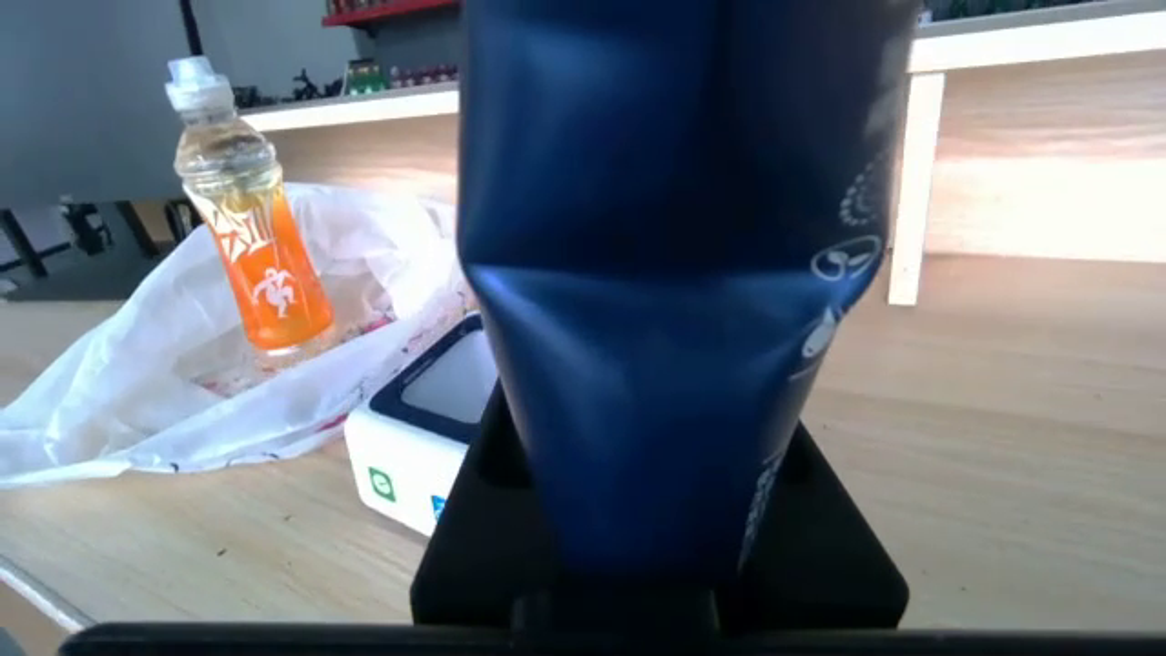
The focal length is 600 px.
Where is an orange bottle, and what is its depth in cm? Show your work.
Pixel: (228, 170)
Endpoints: (206, 222), (283, 190)
Span in the image = sqrt((283 - 206)^2 + (222 - 190)^2) = 83 px
True span ≈ 6.0 cm
Depth = focal length * true span / span in the image = 600 * 6.0 / 83 = 43.4 cm
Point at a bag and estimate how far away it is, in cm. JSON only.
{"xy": [155, 399], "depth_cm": 45.2}
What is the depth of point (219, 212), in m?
0.44
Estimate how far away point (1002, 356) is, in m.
0.37
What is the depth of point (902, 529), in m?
0.27
